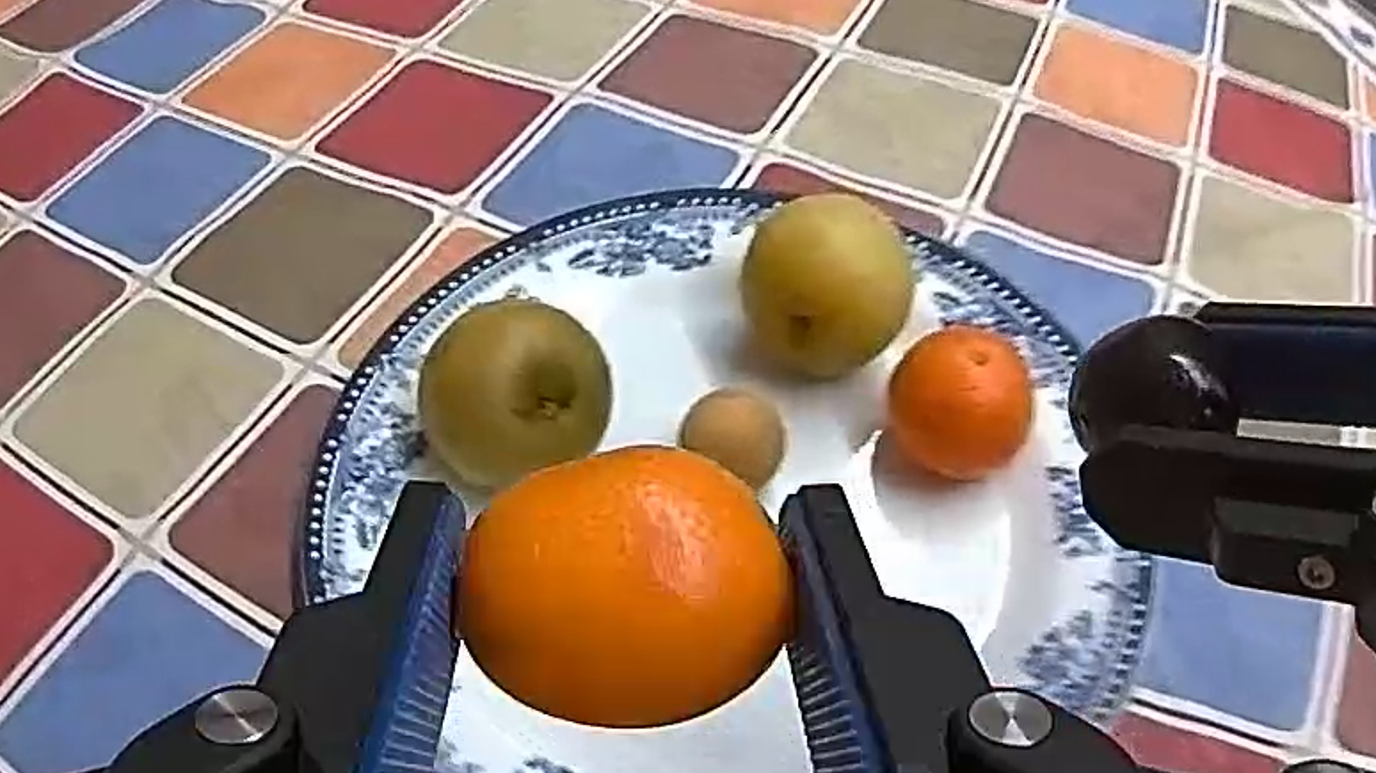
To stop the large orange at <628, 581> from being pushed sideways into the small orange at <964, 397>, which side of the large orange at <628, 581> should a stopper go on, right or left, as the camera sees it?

right

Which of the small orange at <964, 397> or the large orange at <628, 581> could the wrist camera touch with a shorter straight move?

the large orange

